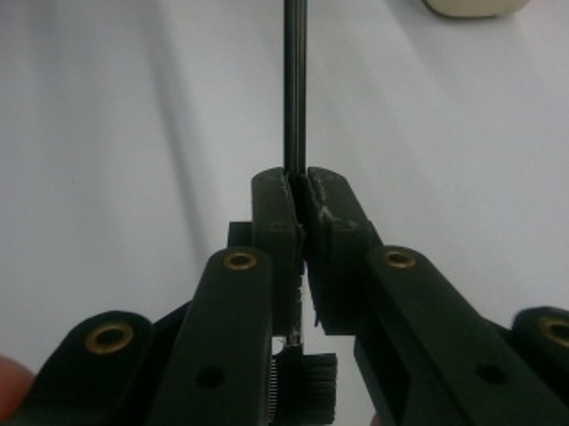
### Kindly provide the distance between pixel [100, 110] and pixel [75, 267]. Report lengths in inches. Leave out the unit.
3.3

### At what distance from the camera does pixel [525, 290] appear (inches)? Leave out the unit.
7.5

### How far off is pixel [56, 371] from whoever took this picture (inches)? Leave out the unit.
2.0

